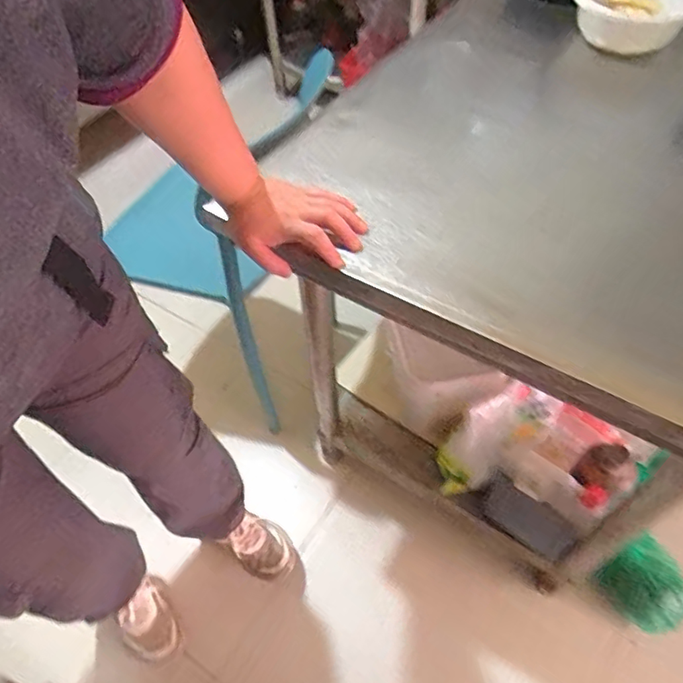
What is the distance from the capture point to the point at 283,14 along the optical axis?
7.169ft

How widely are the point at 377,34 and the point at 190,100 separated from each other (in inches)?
55.90

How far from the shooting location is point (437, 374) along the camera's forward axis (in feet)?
3.10

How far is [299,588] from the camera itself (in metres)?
1.06

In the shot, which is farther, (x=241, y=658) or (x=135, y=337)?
(x=241, y=658)

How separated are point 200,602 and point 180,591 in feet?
0.15

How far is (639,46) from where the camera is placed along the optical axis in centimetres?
78.5

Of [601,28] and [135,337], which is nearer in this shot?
[135,337]

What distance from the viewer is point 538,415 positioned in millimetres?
914

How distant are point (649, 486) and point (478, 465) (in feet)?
0.99

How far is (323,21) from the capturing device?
2.10 m

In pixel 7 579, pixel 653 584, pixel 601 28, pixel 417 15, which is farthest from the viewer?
pixel 417 15

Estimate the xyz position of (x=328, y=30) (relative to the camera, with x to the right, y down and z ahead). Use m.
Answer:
(-0.050, -1.244, 2.099)

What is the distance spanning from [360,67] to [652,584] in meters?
1.67

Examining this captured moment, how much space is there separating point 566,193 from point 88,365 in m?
0.95

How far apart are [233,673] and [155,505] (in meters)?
0.38

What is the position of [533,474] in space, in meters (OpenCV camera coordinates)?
(0.309, 0.212, 0.836)

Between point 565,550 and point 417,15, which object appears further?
point 417,15

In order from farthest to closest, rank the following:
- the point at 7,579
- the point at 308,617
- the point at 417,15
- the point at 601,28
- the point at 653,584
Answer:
the point at 417,15 → the point at 308,617 → the point at 653,584 → the point at 601,28 → the point at 7,579

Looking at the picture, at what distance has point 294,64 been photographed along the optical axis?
1.92 m

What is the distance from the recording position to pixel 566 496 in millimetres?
803

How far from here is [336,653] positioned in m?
0.99

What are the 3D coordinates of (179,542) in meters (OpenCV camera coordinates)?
(-0.321, 0.397, 1.040)
